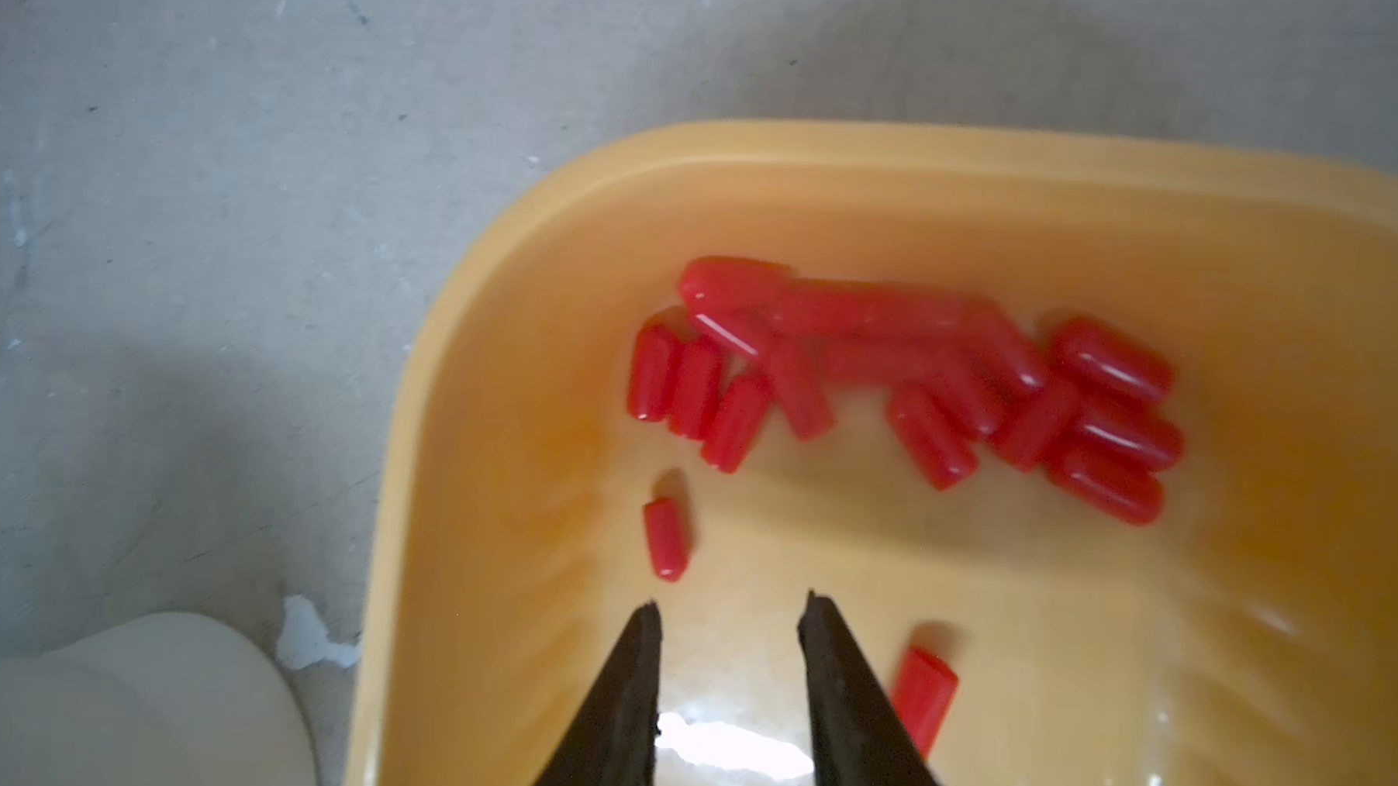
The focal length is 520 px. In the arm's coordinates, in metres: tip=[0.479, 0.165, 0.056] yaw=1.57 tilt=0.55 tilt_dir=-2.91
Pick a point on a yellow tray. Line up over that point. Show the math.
Yellow tray: at (1237, 653)
Spot straight below the gripper: (755, 563)
Error right in the image ≈ 0.100 m
Error up in the image ≈ -0.008 m
Image right, in the arm's axes = (cos(yaw), sin(yaw)) = (cos(1.57), sin(1.57)) = (0.001, 1.000)
Image up, in the arm's axes = (-sin(yaw), cos(yaw)) = (-1.000, 0.001)
Move = error right × image right + error up × image up = 0.100 × (0.001, 1.000) + (-0.008) × (-1.000, 0.001) = (0.008, 0.100) m
Target = tip + move = (0.479, 0.165) + (0.008, 0.100) = (0.487, 0.265) m
Length of the move = √(0.008² + 0.100²) = 0.100 m
Lined up before moving (within 0.02 m)? 0.100 ≥ 0.02, so no
